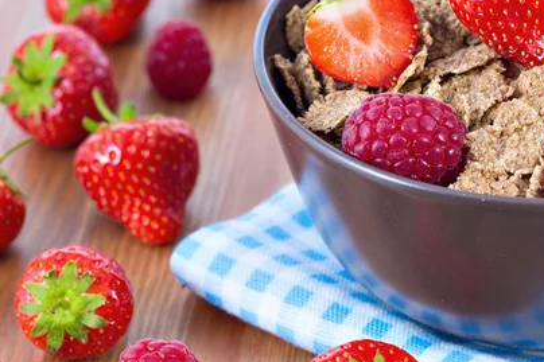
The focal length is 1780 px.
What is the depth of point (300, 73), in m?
0.45
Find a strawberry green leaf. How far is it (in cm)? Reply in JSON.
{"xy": [63, 307], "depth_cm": 44.9}
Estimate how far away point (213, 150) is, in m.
0.54
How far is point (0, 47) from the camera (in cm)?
59.0
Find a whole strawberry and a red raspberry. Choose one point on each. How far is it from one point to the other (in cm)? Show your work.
Whole strawberry: at (140, 171), depth: about 49.4 cm
Red raspberry: at (407, 136), depth: about 39.6 cm
Gap in the image plane: about 7.4 cm
Depth gap = 49.4 - 39.6 = 9.8 cm
Distance = sqrt(gap in the image plane^2 + depth gap^2) = sqrt(7.4^2 + 9.8^2) = 12.3 cm
